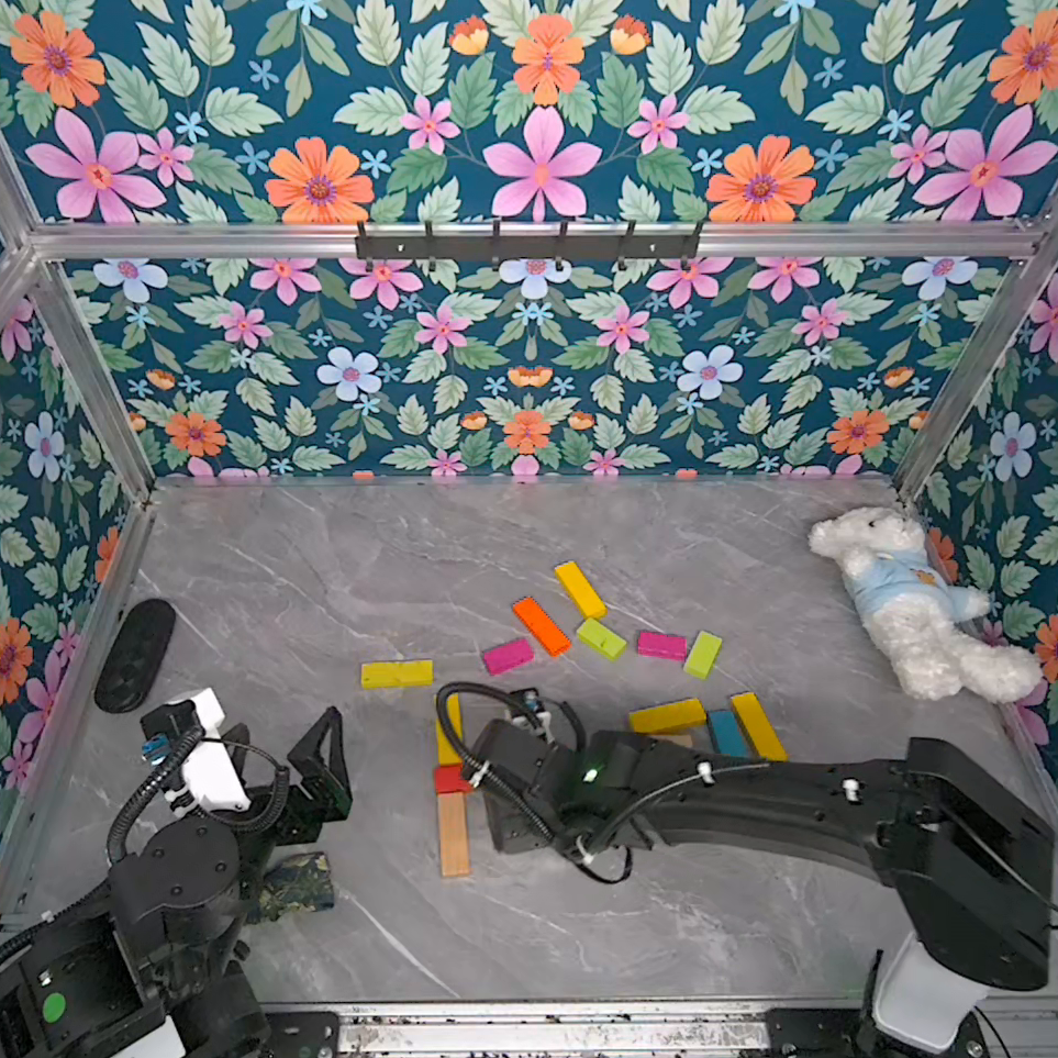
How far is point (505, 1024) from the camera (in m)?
0.78
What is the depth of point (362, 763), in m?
0.93
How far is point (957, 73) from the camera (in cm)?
82.4
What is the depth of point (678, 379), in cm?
113.5
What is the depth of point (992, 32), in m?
0.80
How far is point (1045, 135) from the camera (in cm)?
87.7
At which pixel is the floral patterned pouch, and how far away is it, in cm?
(311, 882), 83.4 cm
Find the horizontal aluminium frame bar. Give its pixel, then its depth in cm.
(42, 240), 94.7 cm
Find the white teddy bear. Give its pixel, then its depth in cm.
(892, 574), 99.2 cm
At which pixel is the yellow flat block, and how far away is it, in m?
(419, 672), 1.014 m
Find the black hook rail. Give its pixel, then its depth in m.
(565, 245), 0.935 m
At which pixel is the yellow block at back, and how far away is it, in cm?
(577, 585), 109.4 cm
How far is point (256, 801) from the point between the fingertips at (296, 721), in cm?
10.7
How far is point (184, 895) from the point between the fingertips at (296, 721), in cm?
22.4
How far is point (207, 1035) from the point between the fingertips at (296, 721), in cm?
25.3
